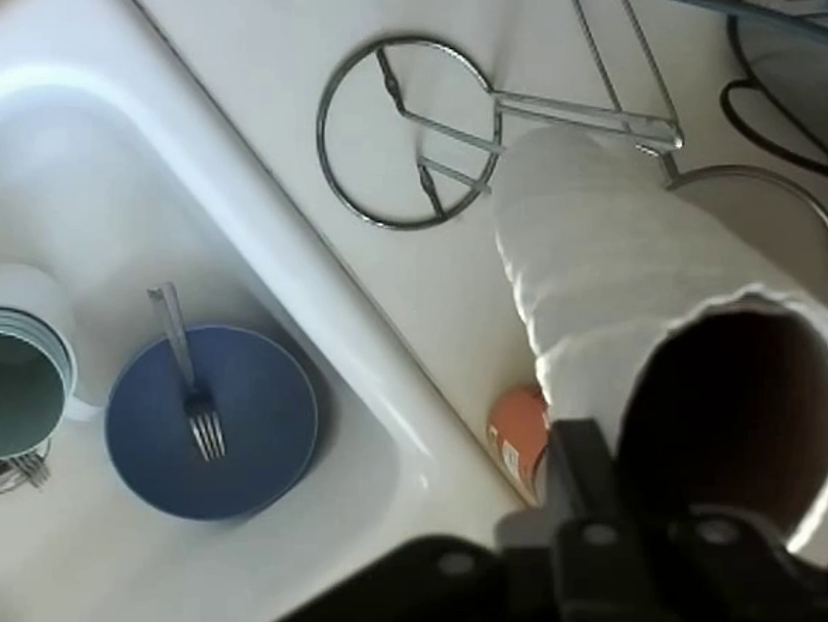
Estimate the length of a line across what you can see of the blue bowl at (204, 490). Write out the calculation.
Physical size ≈ 16.9 cm
Opposite edges: (106, 422), (318, 422)
Size in the image = 318 − 106 = 212 px
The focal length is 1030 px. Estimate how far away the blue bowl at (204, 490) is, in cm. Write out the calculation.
Depth = focal length × physical size / size in the image = 1030 × 16.9 / 212 = 82.1 cm
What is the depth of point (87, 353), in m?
0.85
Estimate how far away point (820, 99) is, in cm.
69.0
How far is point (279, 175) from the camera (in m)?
0.67
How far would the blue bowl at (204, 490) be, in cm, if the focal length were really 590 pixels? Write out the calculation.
Depth = focal length × physical size / size in the image = 590 × 16.9 / 212 = 47.0 cm
